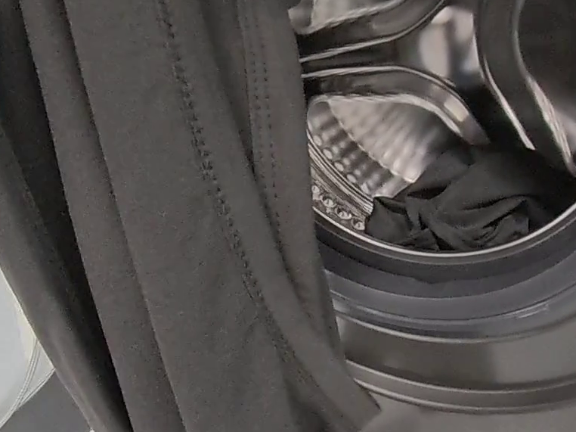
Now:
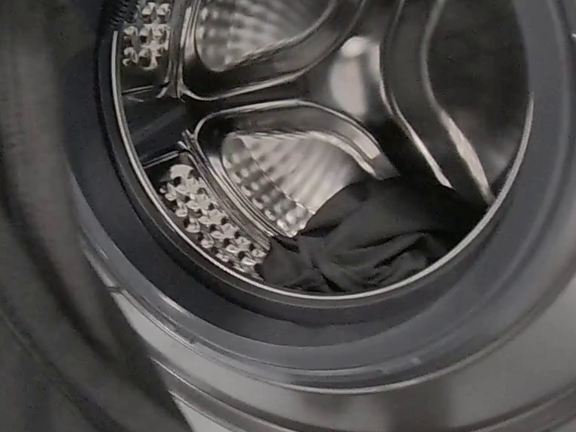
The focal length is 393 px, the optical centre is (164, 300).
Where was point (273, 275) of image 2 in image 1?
[381, 234]
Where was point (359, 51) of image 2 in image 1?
[446, 19]
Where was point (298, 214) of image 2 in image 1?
[382, 176]
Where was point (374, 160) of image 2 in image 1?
[463, 122]
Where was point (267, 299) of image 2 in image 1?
[381, 254]
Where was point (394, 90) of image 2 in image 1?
[486, 58]
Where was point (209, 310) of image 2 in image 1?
[331, 262]
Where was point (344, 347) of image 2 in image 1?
[474, 299]
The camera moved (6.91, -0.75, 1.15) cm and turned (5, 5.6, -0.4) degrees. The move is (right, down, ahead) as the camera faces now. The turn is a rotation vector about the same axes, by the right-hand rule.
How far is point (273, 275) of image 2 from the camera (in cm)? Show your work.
Same point in image 1: (381, 234)
Lens distortion: too large to triangulate
Depth by eye ≈ 36.1 cm
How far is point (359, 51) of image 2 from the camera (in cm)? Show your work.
Same point in image 1: (446, 19)
Lens distortion: too large to triangulate
Depth by eye ≈ 33.4 cm
